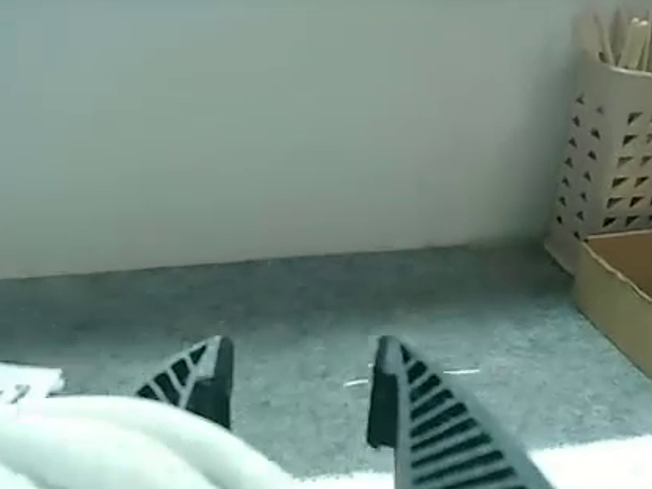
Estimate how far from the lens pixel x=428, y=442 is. 10.4 centimeters
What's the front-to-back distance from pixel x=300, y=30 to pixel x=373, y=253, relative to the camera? 11.3 centimeters
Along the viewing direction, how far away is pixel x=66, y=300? 52.7 centimeters
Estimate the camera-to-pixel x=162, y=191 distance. 53.0 centimeters
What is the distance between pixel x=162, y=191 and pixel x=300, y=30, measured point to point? 15.8 centimeters
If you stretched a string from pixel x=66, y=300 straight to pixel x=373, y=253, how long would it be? 25.5 centimeters
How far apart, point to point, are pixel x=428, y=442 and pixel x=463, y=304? 46.3 centimeters
